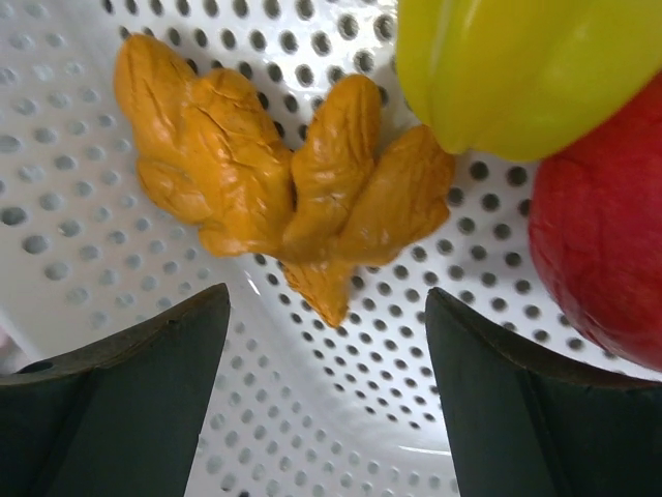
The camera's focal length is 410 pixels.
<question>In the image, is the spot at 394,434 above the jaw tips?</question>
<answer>no</answer>
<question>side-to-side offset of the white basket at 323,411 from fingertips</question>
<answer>left 0.004 m</answer>
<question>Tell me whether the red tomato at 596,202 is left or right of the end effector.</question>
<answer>right</answer>
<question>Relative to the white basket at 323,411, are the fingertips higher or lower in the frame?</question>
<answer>higher</answer>
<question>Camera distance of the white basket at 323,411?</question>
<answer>roughly 0.228 m</answer>
